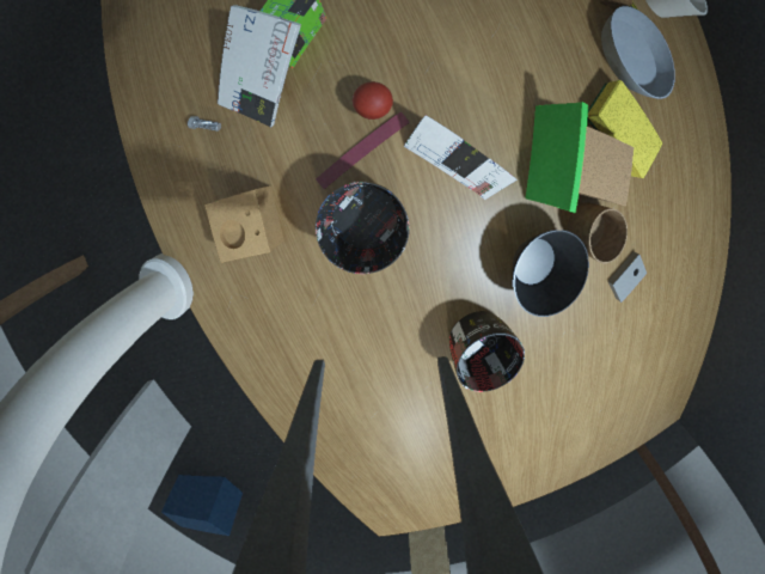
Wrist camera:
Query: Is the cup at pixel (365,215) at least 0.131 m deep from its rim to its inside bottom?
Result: No
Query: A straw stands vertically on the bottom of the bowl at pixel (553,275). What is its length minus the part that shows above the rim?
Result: Approx. 0.049 m
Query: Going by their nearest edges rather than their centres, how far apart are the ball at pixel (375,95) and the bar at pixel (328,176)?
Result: Approx. 0.010 m
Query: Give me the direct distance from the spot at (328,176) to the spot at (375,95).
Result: Approx. 0.101 m
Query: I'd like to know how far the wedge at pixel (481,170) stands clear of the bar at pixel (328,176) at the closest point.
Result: Approx. 0.008 m
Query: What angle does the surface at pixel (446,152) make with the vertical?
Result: Approx. 34°
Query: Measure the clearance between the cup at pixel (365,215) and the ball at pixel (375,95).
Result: Approx. 0.064 m
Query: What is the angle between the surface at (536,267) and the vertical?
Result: Approx. 90°
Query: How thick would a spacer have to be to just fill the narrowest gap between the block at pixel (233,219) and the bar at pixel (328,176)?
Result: Approx. 0.051 m
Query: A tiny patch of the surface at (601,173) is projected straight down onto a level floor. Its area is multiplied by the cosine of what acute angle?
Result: Approx. 0°
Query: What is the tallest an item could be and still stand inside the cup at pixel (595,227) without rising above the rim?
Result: Approx. 0.045 m
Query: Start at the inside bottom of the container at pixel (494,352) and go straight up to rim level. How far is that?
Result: Approx. 0.060 m
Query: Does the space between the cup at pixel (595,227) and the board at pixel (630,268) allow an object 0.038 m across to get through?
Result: Yes
